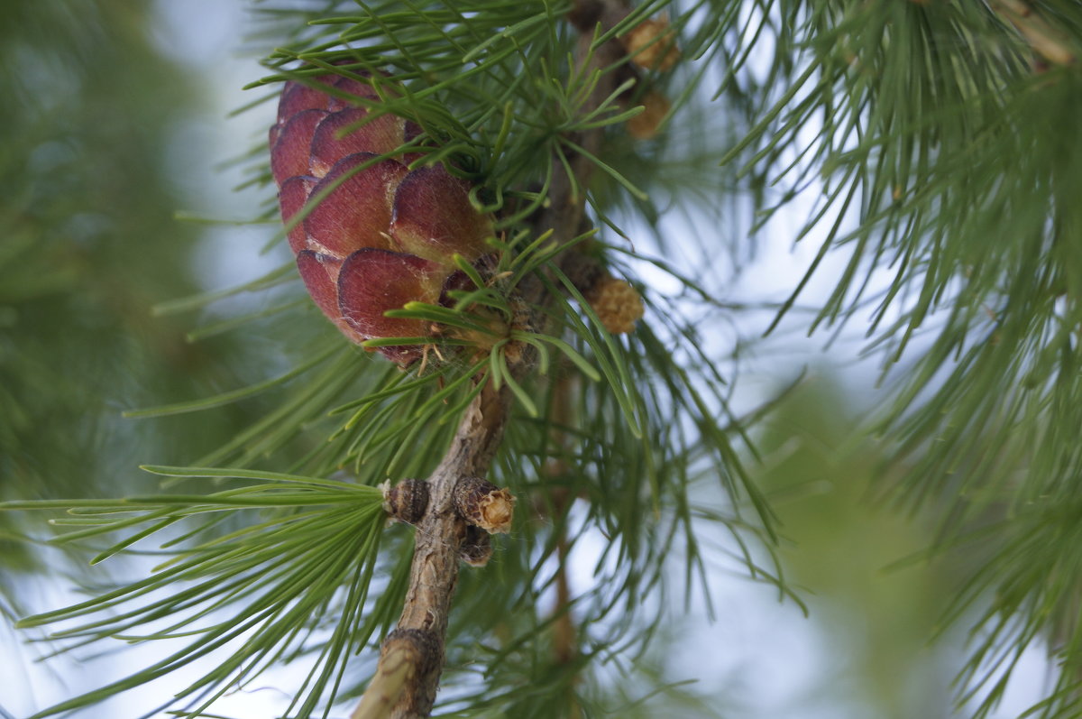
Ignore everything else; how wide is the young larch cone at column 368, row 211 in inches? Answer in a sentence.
A grasp on the young larch cone at column 368, row 211 requires a jaw opening of about 0.6 inches.
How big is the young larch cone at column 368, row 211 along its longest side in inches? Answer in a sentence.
A ruler laid along the young larch cone at column 368, row 211 would read about 1.1 inches.
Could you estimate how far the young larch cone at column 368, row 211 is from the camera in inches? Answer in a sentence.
The depth of the young larch cone at column 368, row 211 is 4.6 inches.
